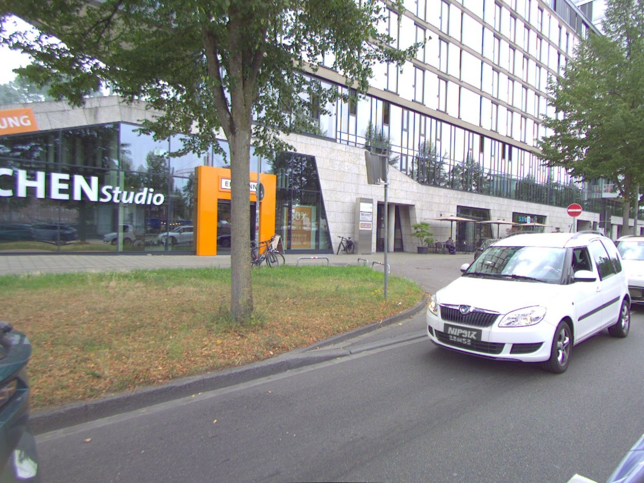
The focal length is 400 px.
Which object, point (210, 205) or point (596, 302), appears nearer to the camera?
point (596, 302)

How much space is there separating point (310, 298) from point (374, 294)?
1590 millimetres

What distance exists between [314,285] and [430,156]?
75.3ft

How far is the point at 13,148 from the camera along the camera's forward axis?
75.6 ft

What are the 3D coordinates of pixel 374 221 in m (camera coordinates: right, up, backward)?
(3.46, 1.26, -26.15)

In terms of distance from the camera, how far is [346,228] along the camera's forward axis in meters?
24.6

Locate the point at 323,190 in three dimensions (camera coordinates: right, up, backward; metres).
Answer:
(0.08, 2.88, -23.36)

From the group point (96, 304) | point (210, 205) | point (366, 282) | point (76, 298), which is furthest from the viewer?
point (210, 205)

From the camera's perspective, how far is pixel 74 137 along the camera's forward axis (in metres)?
23.2

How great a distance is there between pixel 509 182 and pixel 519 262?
3497 centimetres

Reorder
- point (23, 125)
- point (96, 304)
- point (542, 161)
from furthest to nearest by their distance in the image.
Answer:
point (542, 161), point (23, 125), point (96, 304)

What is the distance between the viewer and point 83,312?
6371 millimetres

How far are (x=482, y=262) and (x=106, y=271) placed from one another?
30.4ft

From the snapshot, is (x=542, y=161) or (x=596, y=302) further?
(x=542, y=161)

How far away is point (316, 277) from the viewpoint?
38.7 ft

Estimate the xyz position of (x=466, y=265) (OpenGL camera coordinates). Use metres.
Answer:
(2.24, -0.36, -6.12)

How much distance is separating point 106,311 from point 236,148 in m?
3.32

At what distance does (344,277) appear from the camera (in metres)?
12.0

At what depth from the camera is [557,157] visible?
68.0 feet

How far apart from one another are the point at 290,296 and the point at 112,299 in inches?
128

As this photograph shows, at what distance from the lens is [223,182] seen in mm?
19087

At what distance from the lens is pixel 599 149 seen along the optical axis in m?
17.4
